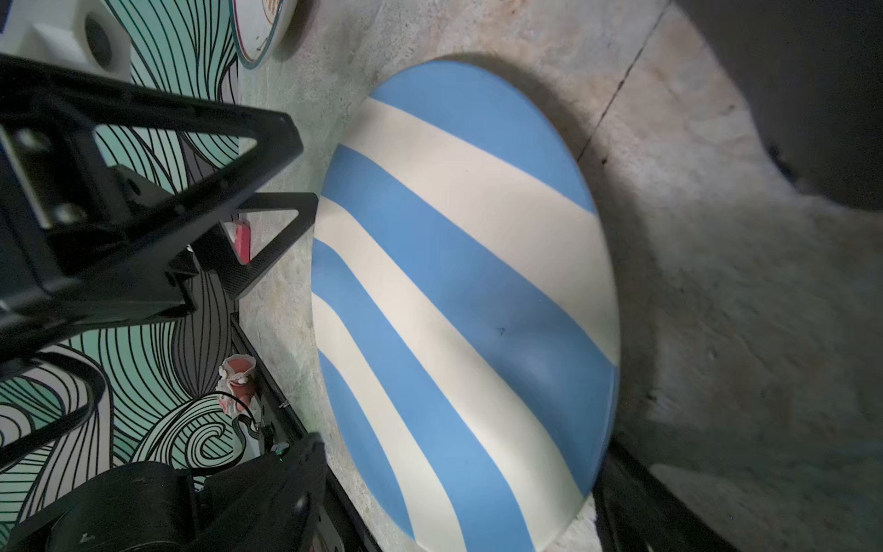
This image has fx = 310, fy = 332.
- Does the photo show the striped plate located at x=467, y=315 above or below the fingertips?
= above
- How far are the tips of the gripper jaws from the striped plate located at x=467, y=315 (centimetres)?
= 4.1
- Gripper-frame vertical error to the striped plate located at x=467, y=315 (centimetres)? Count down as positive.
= -2.2
